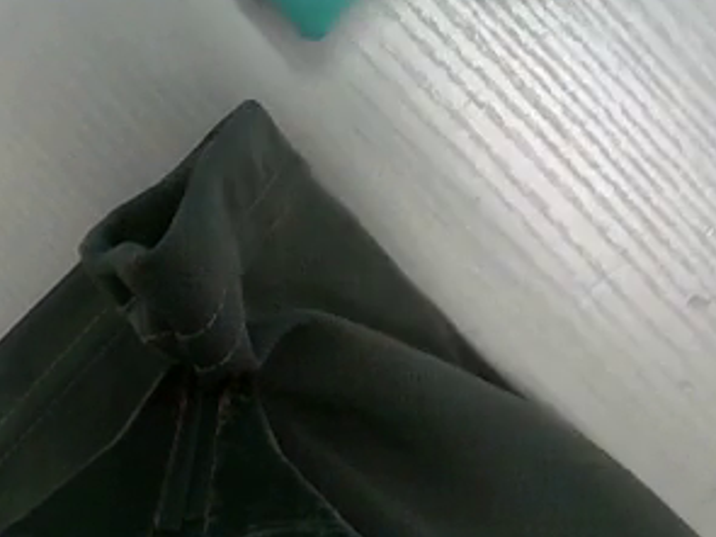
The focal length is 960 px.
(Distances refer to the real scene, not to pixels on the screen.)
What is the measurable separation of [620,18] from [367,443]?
106 millimetres

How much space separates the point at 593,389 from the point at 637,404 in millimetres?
11

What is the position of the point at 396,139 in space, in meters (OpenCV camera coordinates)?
(0.008, -0.029, 0.217)

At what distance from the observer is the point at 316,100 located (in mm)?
215

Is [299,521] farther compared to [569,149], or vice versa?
[569,149]

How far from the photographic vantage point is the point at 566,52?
21.4 cm

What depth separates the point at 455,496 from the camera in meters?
0.212

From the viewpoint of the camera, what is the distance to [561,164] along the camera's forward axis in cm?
21.8

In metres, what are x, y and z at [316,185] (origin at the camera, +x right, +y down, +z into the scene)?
(-0.010, -0.019, 0.217)

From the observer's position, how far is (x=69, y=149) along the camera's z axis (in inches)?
8.55

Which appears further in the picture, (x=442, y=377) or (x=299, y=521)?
(x=442, y=377)

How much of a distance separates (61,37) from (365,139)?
0.073m

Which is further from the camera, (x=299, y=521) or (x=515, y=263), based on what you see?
(x=515, y=263)

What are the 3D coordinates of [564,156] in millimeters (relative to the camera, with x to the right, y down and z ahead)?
(45, -25, 217)

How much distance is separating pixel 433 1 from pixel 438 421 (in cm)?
9.1

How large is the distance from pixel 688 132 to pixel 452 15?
2.25 inches

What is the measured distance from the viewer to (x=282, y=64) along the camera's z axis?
8.42 inches

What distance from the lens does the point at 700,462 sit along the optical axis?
230 mm

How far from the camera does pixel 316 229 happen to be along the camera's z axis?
0.214 meters

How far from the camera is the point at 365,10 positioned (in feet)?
0.694

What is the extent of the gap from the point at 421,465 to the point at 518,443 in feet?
0.076
